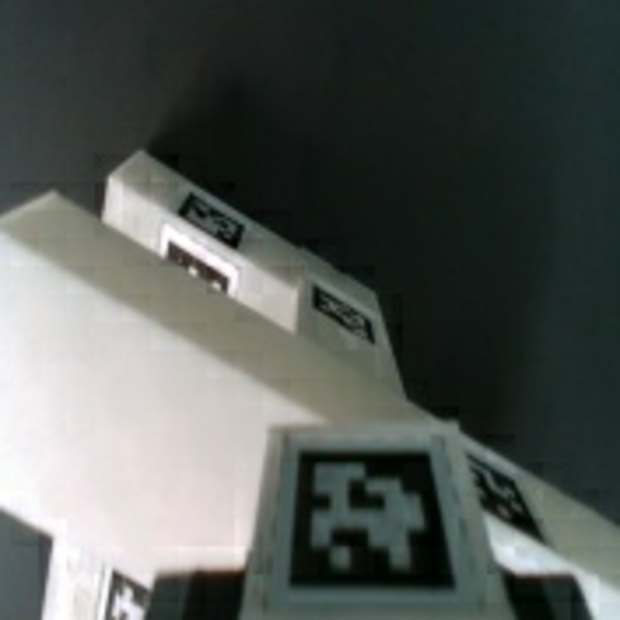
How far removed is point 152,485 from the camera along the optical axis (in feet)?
0.360

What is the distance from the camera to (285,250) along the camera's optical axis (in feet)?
0.644

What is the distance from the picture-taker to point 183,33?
0.197 metres

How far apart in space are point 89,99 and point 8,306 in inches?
4.14

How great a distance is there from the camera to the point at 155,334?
107mm

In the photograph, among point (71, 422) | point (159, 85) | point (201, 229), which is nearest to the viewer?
point (71, 422)

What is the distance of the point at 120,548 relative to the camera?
11.1 centimetres

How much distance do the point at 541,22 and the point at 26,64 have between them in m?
0.182

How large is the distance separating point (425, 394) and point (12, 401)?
14.6 centimetres

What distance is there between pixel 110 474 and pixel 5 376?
0.072 ft

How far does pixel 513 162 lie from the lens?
20.1 cm

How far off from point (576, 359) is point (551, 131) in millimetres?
50

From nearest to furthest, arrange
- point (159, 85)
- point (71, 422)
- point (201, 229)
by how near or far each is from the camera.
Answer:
point (71, 422) < point (201, 229) < point (159, 85)

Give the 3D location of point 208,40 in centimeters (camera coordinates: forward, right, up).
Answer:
(19.7, -3.6, 5.4)

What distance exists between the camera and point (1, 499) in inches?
4.33

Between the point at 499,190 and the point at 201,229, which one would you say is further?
the point at 499,190

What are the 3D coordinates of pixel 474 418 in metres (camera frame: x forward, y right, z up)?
(0.213, 0.064, -0.024)

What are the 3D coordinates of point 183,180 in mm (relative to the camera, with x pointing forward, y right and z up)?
(199, -45, 26)

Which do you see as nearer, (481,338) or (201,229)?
(201,229)

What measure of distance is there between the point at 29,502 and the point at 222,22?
0.119 metres

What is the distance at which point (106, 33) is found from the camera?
0.197 meters

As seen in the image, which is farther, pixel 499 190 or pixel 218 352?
pixel 499 190

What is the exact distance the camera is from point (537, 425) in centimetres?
21.4
